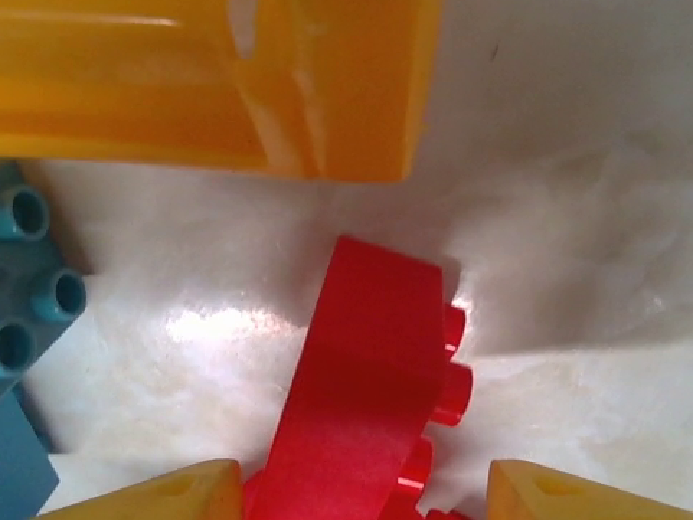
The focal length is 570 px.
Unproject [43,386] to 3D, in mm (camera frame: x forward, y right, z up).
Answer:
(126, -67, -28)

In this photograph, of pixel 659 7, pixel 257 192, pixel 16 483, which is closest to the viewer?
pixel 659 7

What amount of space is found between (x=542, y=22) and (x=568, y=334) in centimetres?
5.5

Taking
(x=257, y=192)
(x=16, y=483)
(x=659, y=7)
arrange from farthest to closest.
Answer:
1. (x=16, y=483)
2. (x=257, y=192)
3. (x=659, y=7)

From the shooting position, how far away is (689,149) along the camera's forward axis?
0.085 meters

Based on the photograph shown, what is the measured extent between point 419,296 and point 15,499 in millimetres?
97

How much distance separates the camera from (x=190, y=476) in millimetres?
83

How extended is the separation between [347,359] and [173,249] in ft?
0.151

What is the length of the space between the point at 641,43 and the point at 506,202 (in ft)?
0.097

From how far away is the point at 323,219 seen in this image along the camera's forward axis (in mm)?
99

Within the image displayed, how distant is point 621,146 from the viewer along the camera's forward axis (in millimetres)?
86

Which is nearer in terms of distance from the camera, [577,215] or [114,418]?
[577,215]

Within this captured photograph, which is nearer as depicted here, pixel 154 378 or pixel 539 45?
pixel 539 45

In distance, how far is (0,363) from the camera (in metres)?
0.086

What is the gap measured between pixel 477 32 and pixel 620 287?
50 millimetres

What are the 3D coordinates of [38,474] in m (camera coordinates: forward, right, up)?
(0.125, -0.068, -0.048)

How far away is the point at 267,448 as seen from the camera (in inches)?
4.97

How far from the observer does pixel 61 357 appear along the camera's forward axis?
0.121m

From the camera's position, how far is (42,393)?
0.127 metres

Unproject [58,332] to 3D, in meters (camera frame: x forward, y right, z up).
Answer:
(0.104, -0.053, -0.013)

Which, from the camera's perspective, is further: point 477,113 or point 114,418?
point 114,418

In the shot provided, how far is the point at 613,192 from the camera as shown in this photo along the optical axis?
0.090 m

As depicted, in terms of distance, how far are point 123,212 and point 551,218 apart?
7.5cm
